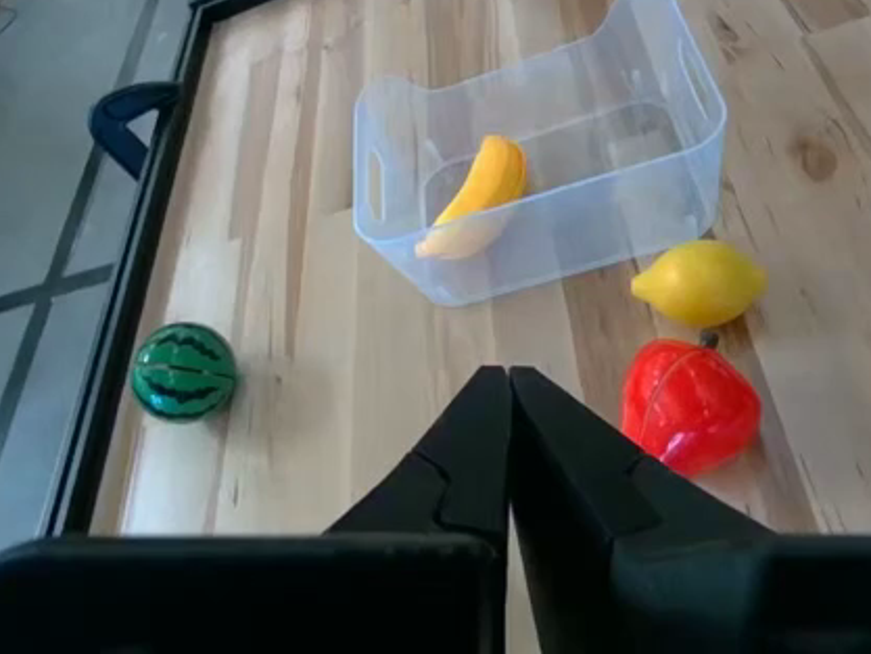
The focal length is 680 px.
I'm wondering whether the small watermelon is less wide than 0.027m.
no
